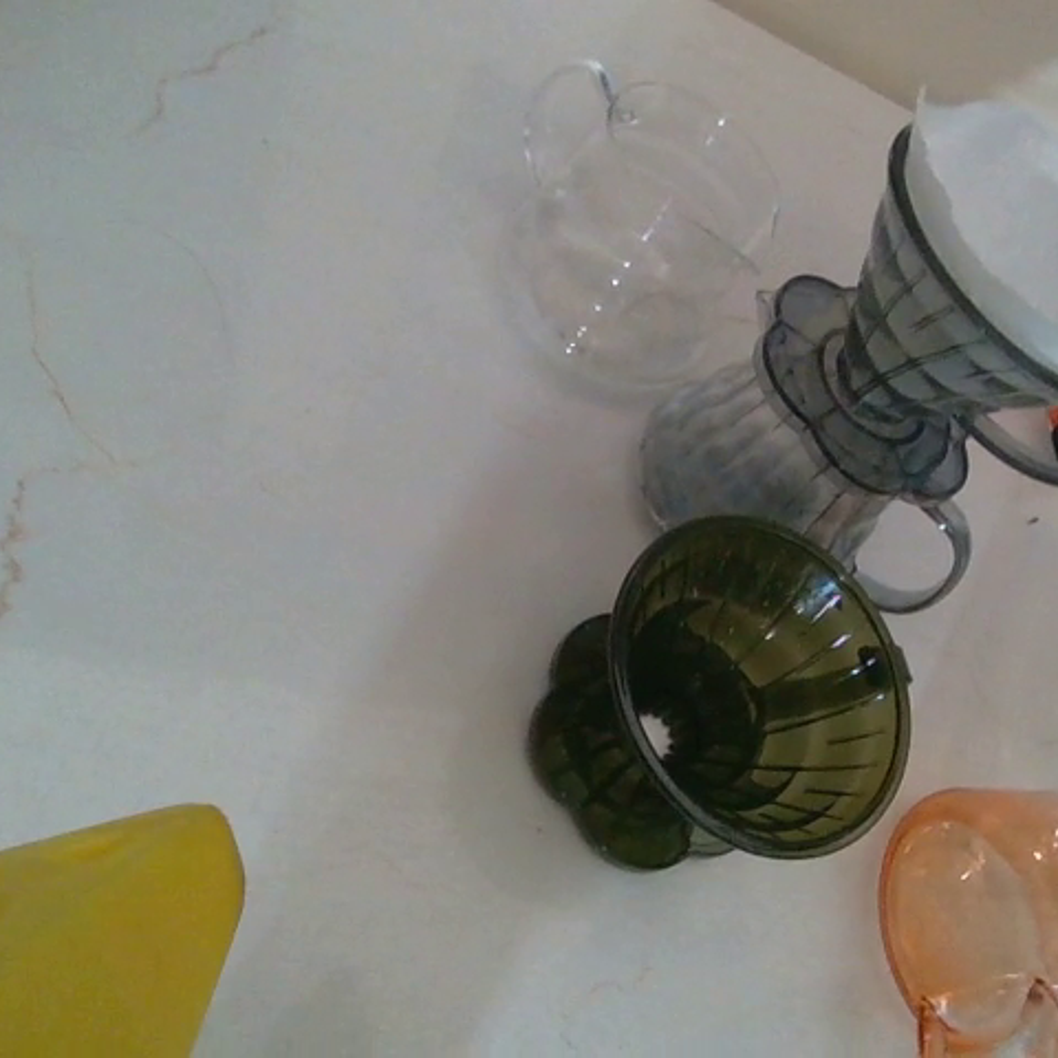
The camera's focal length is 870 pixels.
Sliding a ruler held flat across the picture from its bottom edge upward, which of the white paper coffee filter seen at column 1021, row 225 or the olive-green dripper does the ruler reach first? the olive-green dripper
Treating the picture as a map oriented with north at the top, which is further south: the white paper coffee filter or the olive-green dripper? the olive-green dripper
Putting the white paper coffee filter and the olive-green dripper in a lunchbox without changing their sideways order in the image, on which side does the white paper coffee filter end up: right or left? right
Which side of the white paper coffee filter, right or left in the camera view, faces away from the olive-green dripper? right
